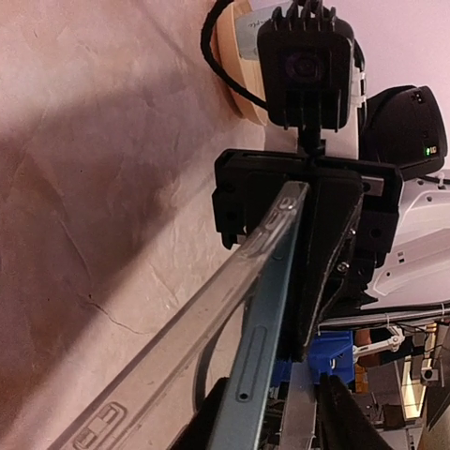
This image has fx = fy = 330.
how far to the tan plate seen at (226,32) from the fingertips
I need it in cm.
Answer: 35.0 cm in a straight line.
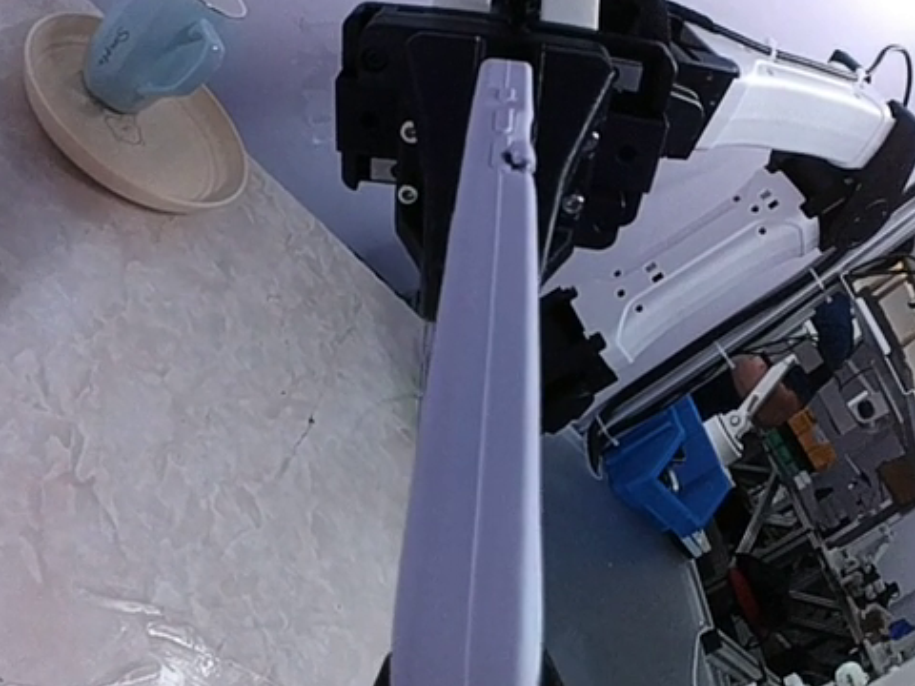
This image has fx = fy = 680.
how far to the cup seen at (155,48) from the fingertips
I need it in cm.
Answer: 42.7 cm in a straight line.
